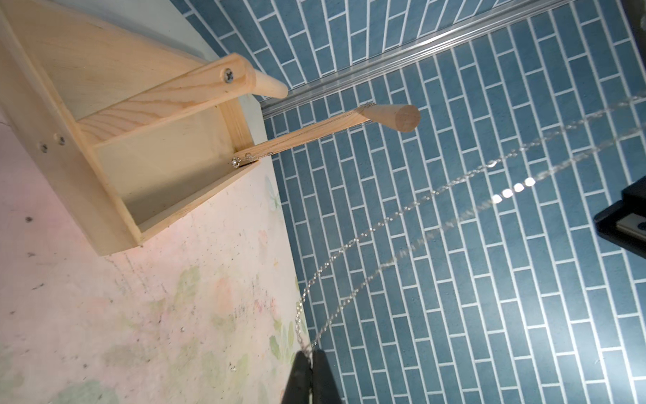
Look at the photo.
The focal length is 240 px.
[request] Tell me if the surface at (203, 142) is beyond 20 centimetres from the camera. Return JSON.
[reply] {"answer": true}
[request] For this image, determine the depth of the jewelry display stand at pixel (90, 168). Answer in centimeters. Return JSON.
[reply] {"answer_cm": 14.4}
[request] What is the direct line distance between the small pendant at pixel (235, 160) and the jewelry display stand at pixel (90, 168), in centimeters? Return JSON.
[reply] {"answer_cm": 21.1}
[request] What's the range from the camera to the surface at (571, 256), in centimeters? Return JSON.
[reply] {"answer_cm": 54.6}
[request] Given the surface at (504, 155) and the small pendant at pixel (235, 160), return the one closer to the camera. Return JSON.
[reply] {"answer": "small pendant at pixel (235, 160)"}
[request] Check which of the surface at (515, 389) and the surface at (54, 396) is farther from the camera. Return JSON.
[reply] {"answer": "surface at (515, 389)"}
